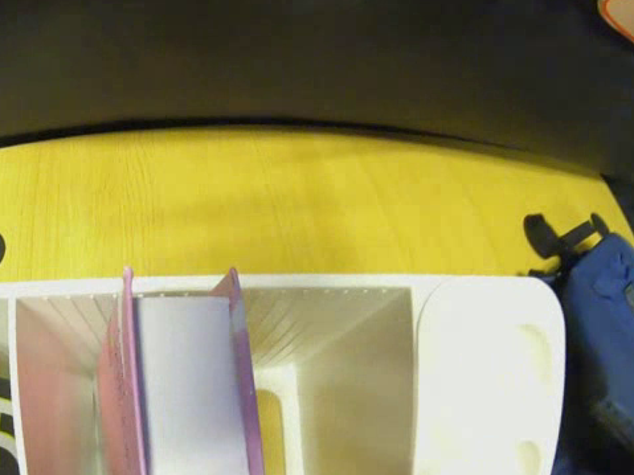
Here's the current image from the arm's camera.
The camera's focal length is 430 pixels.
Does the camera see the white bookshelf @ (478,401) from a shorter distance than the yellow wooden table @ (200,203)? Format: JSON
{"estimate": true}
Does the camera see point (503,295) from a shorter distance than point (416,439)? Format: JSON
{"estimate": false}
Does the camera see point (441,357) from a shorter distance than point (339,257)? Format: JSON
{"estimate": true}
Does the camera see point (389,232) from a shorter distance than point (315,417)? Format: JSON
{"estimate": false}
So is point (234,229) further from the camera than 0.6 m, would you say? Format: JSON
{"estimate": false}
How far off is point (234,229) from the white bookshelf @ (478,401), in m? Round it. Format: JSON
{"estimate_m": 0.27}
